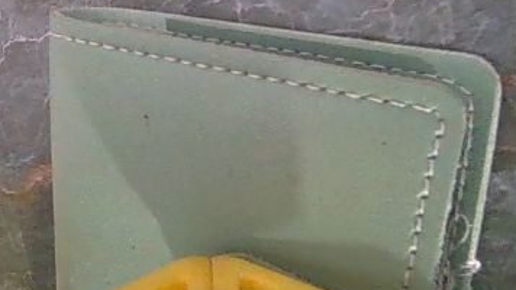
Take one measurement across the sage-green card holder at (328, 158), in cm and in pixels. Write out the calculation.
Physical size ≈ 7.8 cm
Opposite edges: (53, 169), (480, 225)
Size in the image = √((480 − 53)² + (225 − 169)²) = 431 px
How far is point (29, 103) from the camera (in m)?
0.133
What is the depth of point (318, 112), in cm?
8.8
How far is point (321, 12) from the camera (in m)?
0.095
